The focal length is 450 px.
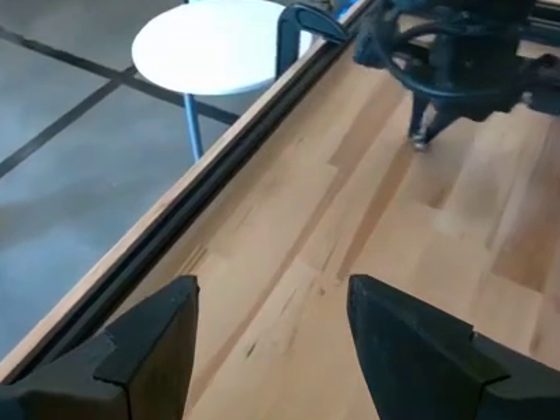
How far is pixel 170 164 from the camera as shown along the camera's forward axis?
5.642ft

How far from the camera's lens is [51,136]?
183.8 centimetres

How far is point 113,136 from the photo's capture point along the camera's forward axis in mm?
1829

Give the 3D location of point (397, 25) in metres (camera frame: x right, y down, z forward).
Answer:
(0.098, -0.156, 0.389)

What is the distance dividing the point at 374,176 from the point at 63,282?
124.3cm

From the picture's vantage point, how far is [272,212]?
1.333ft

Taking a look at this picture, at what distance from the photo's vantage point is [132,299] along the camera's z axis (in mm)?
346

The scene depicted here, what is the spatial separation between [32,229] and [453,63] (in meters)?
1.546

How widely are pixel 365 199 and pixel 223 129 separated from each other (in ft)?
4.915

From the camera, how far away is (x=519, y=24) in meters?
0.343

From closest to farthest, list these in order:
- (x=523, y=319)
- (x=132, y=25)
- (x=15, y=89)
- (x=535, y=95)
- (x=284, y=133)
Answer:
(x=523, y=319) → (x=535, y=95) → (x=284, y=133) → (x=15, y=89) → (x=132, y=25)

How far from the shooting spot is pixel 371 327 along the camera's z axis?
3.73 inches

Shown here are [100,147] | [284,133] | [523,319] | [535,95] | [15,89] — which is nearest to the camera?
[523,319]

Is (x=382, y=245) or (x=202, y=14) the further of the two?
(x=202, y=14)

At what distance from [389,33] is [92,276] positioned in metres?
0.317

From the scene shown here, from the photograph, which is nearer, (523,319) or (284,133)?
(523,319)

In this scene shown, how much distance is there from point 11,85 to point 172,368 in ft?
8.160

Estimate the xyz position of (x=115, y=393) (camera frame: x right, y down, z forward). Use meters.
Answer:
(-0.020, 0.023, 0.053)

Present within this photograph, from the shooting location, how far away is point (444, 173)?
0.440m

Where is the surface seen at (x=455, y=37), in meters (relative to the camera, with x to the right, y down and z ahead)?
(0.132, -0.131, 0.353)

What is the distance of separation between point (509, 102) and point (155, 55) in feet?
2.616

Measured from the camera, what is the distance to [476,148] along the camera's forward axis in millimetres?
463
